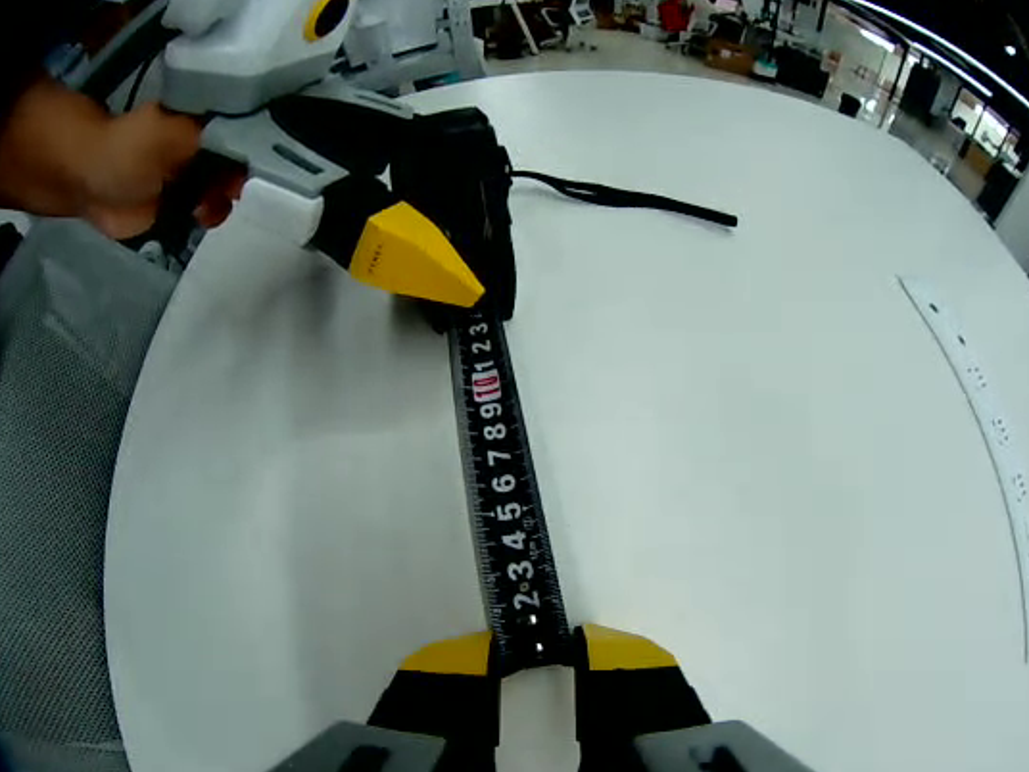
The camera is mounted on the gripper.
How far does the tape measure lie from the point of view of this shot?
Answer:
~11.3 centimetres
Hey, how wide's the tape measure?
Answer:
~2.2 centimetres
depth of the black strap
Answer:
~21.1 centimetres
